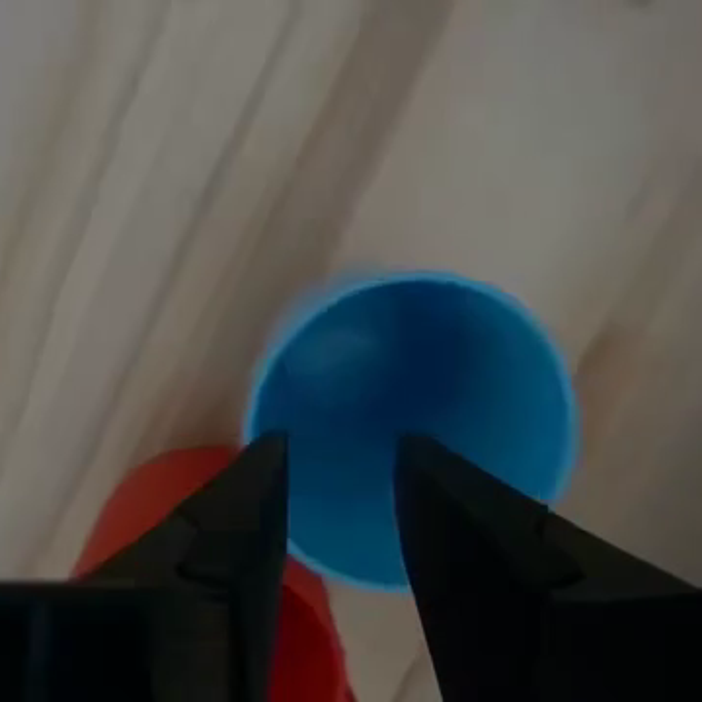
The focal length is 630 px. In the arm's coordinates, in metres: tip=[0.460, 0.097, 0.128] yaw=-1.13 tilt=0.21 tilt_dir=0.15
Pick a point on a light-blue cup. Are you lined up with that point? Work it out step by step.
Light-blue cup: pixel (410, 351)
Spot straight below the gripper: (303, 358)
Offset right in the image: about 0.038 m
Offset up in the image: about 0.002 m
Image right, in the arm's axes = (cos(yaw), sin(yaw)) = (cos(-1.13), sin(-1.13)) = (0.427, -0.904)
Image up, in the arm's axes = (-sin(yaw), cos(yaw)) = (0.904, 0.427)
Move = offset right * image right + offset up * image up = 0.038 * (0.427, -0.904) + 0.002 * (0.904, 0.427) = (0.018, -0.033) m
Target = tip + move = (0.460, 0.097) + (0.018, -0.033) = (0.478, 0.064) m
Distance to move = sqrt(0.018^2 + (-0.033)^2) = 0.038 m
Lined up (within 0.02 m)? 0.038 >= 0.02, so no
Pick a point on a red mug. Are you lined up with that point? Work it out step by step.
Red mug: pixel (180, 468)
Spot straight below the gripper: (303, 358)
Offset right in the image: about -0.045 m
Offset up in the image: about -0.036 m
Image right, in the arm's axes = (cos(yaw), sin(yaw)) = (cos(-1.13), sin(-1.13)) = (0.427, -0.904)
Image up, in the arm's axes = (-sin(yaw), cos(yaw)) = (0.904, 0.427)
Move = offset right * image right + offset up * image up = -0.045 * (0.427, -0.904) + (-0.036) * (0.904, 0.427) = (-0.052, 0.025) m
Target = tip + move = (0.460, 0.097) + (-0.052, 0.025) = (0.408, 0.122) m
Distance to move = sqrt((-0.052)^2 + 0.025^2) = 0.058 m
Lined up (within 0.02 m)? 0.058 >= 0.02, so no
